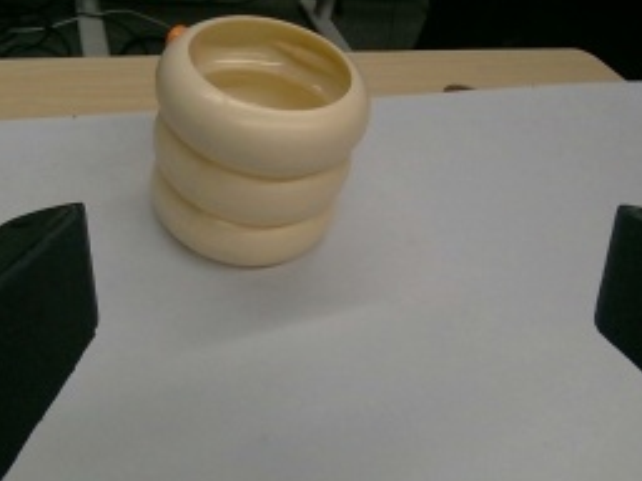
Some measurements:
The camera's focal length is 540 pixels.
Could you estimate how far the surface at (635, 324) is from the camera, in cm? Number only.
9.1
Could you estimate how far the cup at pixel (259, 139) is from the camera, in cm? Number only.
22.8
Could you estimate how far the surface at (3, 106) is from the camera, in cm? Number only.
35.9
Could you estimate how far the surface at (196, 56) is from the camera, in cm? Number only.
25.9
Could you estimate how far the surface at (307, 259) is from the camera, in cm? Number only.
30.9
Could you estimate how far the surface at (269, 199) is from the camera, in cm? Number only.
25.3
